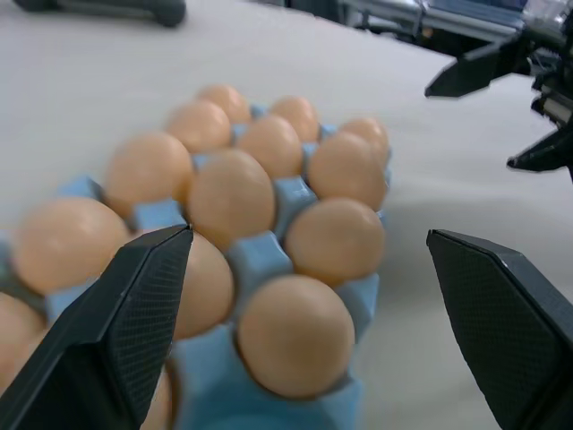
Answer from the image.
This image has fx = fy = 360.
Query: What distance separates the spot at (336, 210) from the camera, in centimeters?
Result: From the lens, the spot at (336, 210) is about 16.1 cm away.
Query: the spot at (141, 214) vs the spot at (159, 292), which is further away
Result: Checking the spot at (141, 214) against the spot at (159, 292), the farther from the camera turns out to be the spot at (141, 214).
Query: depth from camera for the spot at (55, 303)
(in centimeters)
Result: The image puts the spot at (55, 303) at a depth of 12.2 cm.
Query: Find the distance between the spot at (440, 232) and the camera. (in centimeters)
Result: Seen from the camera, the spot at (440, 232) lies at a depth of 9.8 cm.
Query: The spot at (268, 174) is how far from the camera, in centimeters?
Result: The estimated depth of the spot at (268, 174) from the camera is 19.3 cm.
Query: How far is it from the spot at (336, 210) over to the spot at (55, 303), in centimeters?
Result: A straight line from the spot at (336, 210) to the spot at (55, 303) would be 11.5 cm long.
